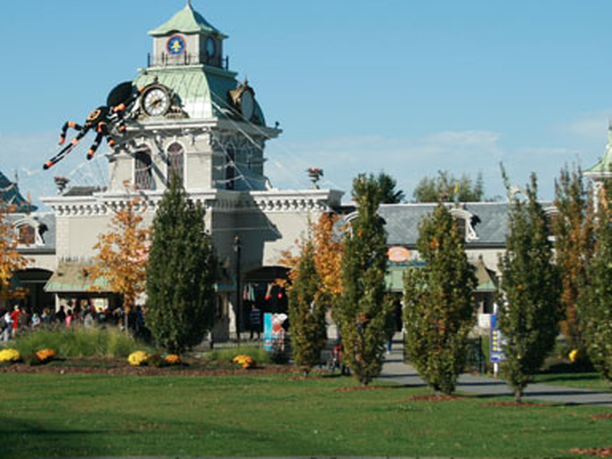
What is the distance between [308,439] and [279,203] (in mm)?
38507

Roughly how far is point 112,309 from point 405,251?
13.7 metres

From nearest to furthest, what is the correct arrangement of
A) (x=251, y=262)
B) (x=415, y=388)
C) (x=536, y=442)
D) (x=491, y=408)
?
(x=536, y=442) → (x=491, y=408) → (x=415, y=388) → (x=251, y=262)

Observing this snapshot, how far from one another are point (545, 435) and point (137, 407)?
352 inches

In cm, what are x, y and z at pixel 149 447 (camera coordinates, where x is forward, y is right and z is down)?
(1789, -229, 317)

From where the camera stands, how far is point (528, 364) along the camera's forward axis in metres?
27.4

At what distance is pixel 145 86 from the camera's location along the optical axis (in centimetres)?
5815

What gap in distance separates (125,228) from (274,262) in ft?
24.0

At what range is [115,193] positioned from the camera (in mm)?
57256

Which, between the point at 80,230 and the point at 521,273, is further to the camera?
the point at 80,230

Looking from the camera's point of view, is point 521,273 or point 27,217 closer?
point 521,273

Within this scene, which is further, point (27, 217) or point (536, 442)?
point (27, 217)

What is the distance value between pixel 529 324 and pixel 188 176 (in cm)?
3138

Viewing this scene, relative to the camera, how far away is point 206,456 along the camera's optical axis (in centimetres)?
1684

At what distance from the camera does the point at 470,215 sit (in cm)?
5943

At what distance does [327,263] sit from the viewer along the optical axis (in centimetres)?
5097

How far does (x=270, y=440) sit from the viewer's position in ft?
62.5

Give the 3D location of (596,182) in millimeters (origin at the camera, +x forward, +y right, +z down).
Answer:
(60013, 14071, -2285)

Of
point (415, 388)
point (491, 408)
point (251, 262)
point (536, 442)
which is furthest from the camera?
point (251, 262)

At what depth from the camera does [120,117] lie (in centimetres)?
5761

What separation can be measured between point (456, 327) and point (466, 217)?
31.7m

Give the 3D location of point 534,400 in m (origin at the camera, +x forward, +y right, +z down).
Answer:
(27.54, 5.06, 3.79)

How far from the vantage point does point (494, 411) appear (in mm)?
24727
